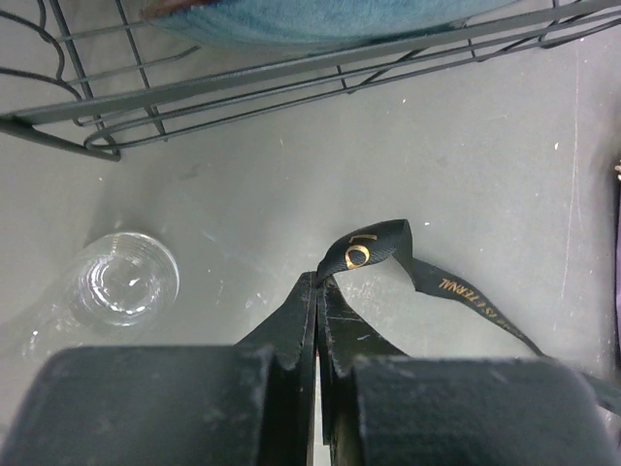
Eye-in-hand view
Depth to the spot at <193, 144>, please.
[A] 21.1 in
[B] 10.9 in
[B]
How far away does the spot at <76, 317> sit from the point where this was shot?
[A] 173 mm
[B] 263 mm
[B]
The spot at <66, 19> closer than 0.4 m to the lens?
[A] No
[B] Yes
[B]
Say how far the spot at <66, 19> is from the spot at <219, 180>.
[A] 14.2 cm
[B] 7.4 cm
[A]
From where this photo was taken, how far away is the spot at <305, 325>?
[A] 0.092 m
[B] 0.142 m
[A]
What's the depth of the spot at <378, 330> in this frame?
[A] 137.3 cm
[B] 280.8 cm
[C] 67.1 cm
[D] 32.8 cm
[D]
